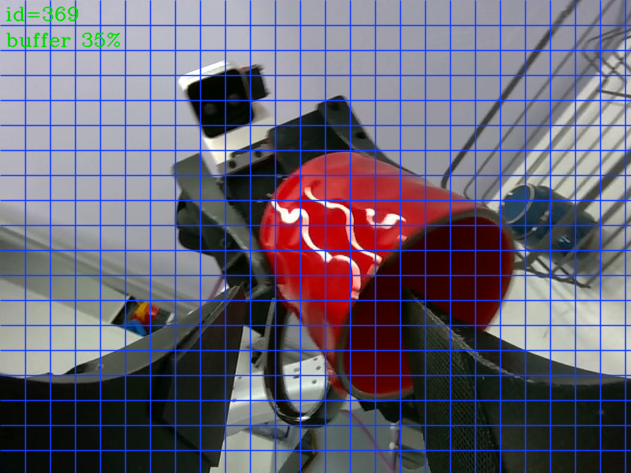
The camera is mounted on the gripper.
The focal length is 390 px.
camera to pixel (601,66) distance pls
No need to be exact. It's 54 cm away.
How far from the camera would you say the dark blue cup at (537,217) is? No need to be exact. Somewhere near 39 cm.
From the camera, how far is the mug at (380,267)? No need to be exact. 12 cm, roughly.
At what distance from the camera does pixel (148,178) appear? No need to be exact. Somewhere near 65 cm.
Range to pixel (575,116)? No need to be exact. It's 54 cm away.
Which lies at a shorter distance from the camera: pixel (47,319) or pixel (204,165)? pixel (204,165)
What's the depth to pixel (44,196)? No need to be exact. About 67 cm.
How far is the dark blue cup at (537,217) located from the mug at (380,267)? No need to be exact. It comes to 33 cm.
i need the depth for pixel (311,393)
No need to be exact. Roughly 46 cm.
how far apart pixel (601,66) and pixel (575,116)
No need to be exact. Somewhere around 8 cm.
